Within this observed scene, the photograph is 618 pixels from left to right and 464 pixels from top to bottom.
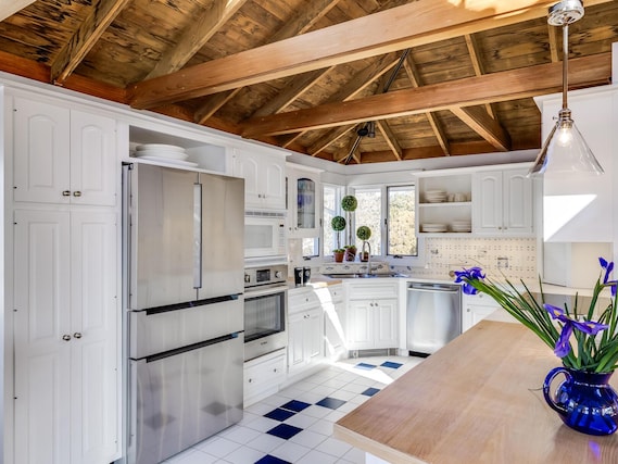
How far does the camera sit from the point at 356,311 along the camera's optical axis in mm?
5096

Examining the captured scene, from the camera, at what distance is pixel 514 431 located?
1.29 metres

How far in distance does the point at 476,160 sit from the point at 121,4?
431 cm

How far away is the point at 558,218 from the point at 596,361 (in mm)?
2018

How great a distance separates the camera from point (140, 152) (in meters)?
3.07

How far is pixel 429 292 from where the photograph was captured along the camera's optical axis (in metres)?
4.95

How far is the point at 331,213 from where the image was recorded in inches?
242

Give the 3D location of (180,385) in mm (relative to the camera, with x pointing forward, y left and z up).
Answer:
(2950, 872, -1042)

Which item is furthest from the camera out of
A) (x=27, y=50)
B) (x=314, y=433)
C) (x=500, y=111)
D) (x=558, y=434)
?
(x=500, y=111)

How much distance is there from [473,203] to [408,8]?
10.9 ft

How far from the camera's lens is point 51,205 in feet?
7.96

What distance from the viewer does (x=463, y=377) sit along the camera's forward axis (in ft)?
5.71

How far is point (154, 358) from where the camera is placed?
110 inches

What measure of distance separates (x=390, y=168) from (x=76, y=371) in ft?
14.9

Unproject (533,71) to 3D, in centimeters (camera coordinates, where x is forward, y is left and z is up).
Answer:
(305, -158, 113)

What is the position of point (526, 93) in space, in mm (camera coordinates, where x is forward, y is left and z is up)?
(3104, -1559, 990)

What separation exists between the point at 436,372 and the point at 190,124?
317 cm

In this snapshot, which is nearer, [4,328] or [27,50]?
[4,328]

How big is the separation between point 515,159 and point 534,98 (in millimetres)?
2145

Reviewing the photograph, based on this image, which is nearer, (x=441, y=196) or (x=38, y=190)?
(x=38, y=190)

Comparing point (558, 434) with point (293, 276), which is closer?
point (558, 434)

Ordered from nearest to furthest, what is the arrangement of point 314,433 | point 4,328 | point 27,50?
point 4,328 < point 27,50 < point 314,433

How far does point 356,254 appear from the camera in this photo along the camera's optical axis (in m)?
6.01
